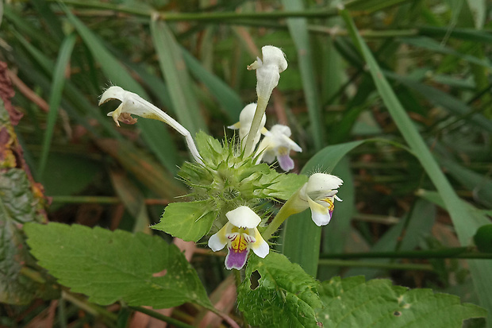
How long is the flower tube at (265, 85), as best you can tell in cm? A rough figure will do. 3
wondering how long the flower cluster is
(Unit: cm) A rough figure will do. 6
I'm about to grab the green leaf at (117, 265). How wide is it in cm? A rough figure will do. 2
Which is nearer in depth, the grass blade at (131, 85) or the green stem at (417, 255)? green stem
